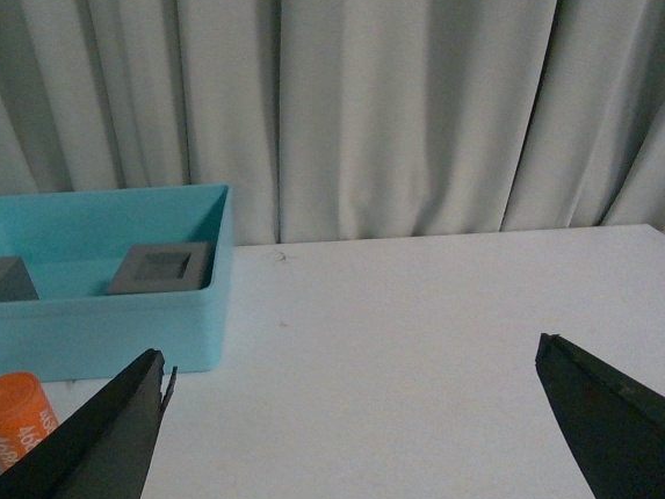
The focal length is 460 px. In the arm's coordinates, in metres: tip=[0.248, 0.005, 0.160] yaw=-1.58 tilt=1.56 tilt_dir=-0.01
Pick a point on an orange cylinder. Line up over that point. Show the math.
Orange cylinder: at (11, 412)
Spot straight below the gripper: below the image
Error right in the image ≈ -0.210 m
Error up in the image ≈ 0.138 m
Image right, in the arm's axes = (cos(yaw), sin(yaw)) = (cos(-1.58), sin(-1.58)) = (-0.009, -1.000)
Image up, in the arm's axes = (-sin(yaw), cos(yaw)) = (1.000, -0.009)
Move = error right · image right + error up · image up = -0.210 · (-0.009, -1.000) + 0.138 · (1.000, -0.009) = (0.140, 0.209) m
New position = tip + move = (0.248, 0.005) + (0.140, 0.209) = (0.388, 0.214) m
Length of the move = √(0.140² + 0.209²) = 0.252 m
Already lined up (within 0.02 m)? 0.252 ≥ 0.02, so no
